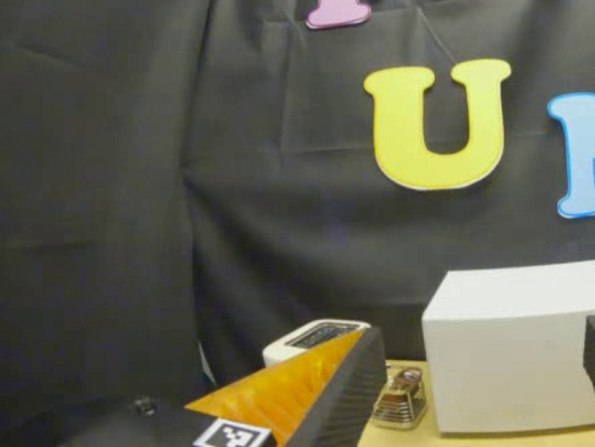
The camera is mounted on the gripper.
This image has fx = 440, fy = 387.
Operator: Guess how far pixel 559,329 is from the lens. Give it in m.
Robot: The depth is 0.483 m.
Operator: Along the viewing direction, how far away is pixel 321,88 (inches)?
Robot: The depth is 41.0 in.
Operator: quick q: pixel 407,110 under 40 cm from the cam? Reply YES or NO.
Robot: NO
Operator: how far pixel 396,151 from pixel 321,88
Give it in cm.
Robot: Looks like 27.8 cm.
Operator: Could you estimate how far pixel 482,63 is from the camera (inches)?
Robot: Roughly 34.2 in.
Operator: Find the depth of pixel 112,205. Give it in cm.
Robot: Pixel 112,205 sits about 93.0 cm away.
